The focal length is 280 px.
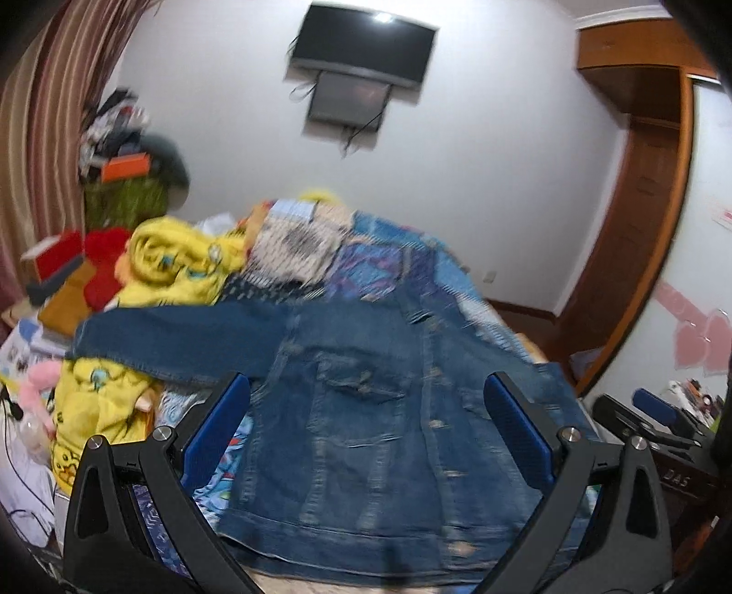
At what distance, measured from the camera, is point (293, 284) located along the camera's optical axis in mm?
652

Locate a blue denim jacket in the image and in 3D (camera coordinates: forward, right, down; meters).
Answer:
(366, 411), at (0.348, -0.001, 0.154)

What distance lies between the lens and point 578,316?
5.902ft

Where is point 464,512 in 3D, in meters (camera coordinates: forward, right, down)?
(0.186, 0.088, 0.198)

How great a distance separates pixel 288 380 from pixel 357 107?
1.398 meters

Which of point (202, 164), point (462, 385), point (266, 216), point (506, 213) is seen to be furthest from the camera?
point (506, 213)

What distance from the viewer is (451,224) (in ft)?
5.547

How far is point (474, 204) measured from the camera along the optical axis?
1627 mm

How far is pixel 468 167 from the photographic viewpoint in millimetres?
1498

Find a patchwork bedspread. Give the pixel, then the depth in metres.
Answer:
(389,269), 0.722 metres

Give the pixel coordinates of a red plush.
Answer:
(105,256)

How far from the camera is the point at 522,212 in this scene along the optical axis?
65.36 inches

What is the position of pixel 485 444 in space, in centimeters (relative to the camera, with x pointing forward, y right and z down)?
(31.5, 15.9, 20.2)

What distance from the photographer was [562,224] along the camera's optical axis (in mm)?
1715

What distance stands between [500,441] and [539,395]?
163 millimetres

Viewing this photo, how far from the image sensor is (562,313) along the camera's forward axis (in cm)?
201.7

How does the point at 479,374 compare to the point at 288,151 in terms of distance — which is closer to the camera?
the point at 479,374

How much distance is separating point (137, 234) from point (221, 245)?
218mm

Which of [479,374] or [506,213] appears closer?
[479,374]

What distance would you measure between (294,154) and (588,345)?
2415 mm
